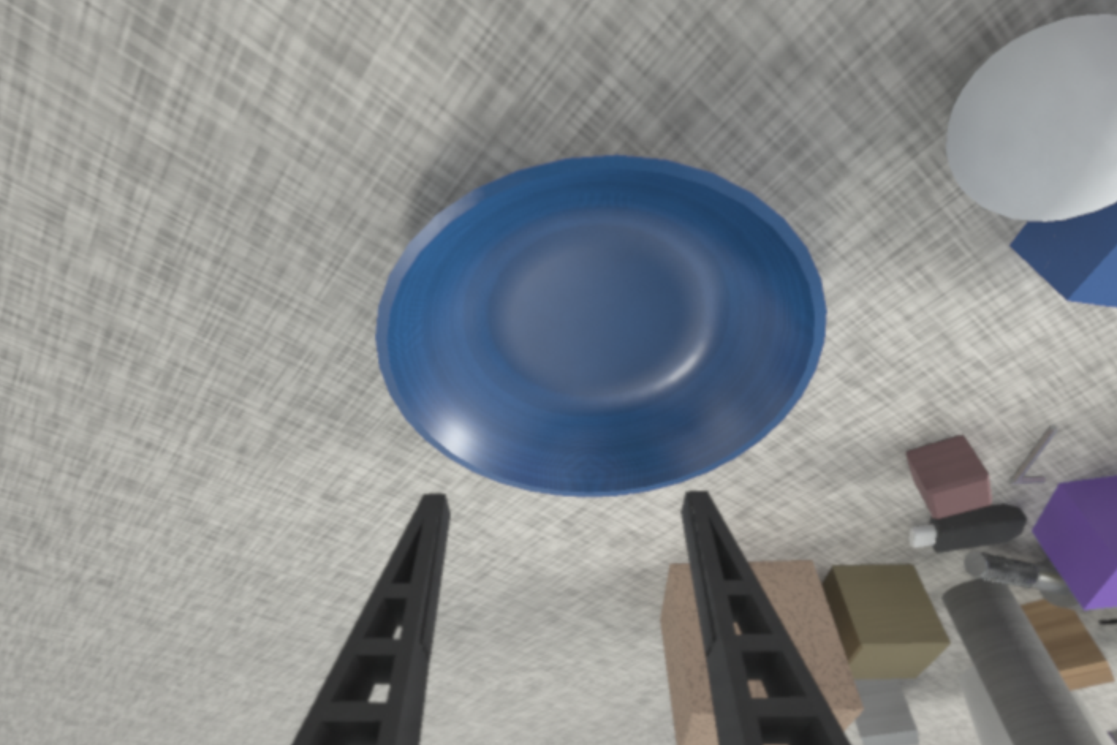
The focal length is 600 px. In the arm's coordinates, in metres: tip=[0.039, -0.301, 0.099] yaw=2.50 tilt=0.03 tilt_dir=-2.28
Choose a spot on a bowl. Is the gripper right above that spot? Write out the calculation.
Bowl: at (600, 326)
Spot straight below the gripper: (562, 323)
Offset right in the image ≈ 0.012 m
Offset up in the image ≈ -0.002 m
Image right, in the arm's axes = (cos(yaw), sin(yaw)) = (cos(2.50), sin(2.50)) = (-0.801, 0.598)
Image up, in the arm's axes = (-sin(yaw), cos(yaw)) = (-0.598, -0.801)
Move = offset right * image right + offset up * image up = 0.012 * (-0.801, 0.598) + (-0.002) * (-0.598, -0.801) = (-0.008, 0.009) m
New position = tip + move = (0.039, -0.301) + (-0.008, 0.009) = (0.031, -0.292) m
Length of the move = sqrt((-0.008)^2 + 0.009^2) = 0.012 m
Lined up (within 0.02 m)? 0.012 < 0.02, so yes
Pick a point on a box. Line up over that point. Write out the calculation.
Box: at (799, 617)
Spot straight below the gripper: (562, 323)
Offset right in the image ≈ 0.104 m
Offset up in the image ≈ -0.149 m
Image right, in the arm's axes = (cos(yaw), sin(yaw)) = (cos(2.50), sin(2.50)) = (-0.801, 0.598)
Image up, in the arm's axes = (-sin(yaw), cos(yaw)) = (-0.598, -0.801)
Move = offset right * image right + offset up * image up = 0.104 * (-0.801, 0.598) + (-0.149) * (-0.598, -0.801) = (0.006, 0.182) m
New position = tip + move = (0.039, -0.301) + (0.006, 0.182) = (0.045, -0.119) m
Length of the move = sqrt(0.006^2 + 0.182^2) = 0.182 m
Lined up before moving (within 0.02 m)? 0.182 >= 0.02, so no
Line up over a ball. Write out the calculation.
Ball: at (1070, 117)
Spot straight below the gripper: (562, 323)
Offset right in the image ≈ 0.095 m
Offset up in the image ≈ 0.071 m
Image right, in the arm's axes = (cos(yaw), sin(yaw)) = (cos(2.50), sin(2.50)) = (-0.801, 0.598)
Image up, in the arm's axes = (-sin(yaw), cos(yaw)) = (-0.598, -0.801)
Move = offset right * image right + offset up * image up = 0.095 * (-0.801, 0.598) + 0.071 * (-0.598, -0.801) = (-0.119, 0.000) m
New position = tip + move = (0.039, -0.301) + (-0.119, 0.000) = (-0.080, -0.301) m
Length of the move = sqrt((-0.119)^2 + 0.000^2) = 0.119 m
Lined up before moving (within 0.02 m)? 0.119 >= 0.02, so no
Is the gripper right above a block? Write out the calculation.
Block: at (950, 476)
Spot straight below the gripper: (562, 323)
Offset right in the image ≈ 0.139 m
Offset up in the image ≈ -0.064 m
Image right, in the arm's axes = (cos(yaw), sin(yaw)) = (cos(2.50), sin(2.50)) = (-0.801, 0.598)
Image up, in the arm's axes = (-sin(yaw), cos(yaw)) = (-0.598, -0.801)
Move = offset right * image right + offset up * image up = 0.139 * (-0.801, 0.598) + (-0.064) * (-0.598, -0.801) = (-0.073, 0.134) m
New position = tip + move = (0.039, -0.301) + (-0.073, 0.134) = (-0.034, -0.167) m
Length of the move = sqrt((-0.073)^2 + 0.134^2) = 0.153 m
Lined up (within 0.02 m)? 0.153 >= 0.02, so no
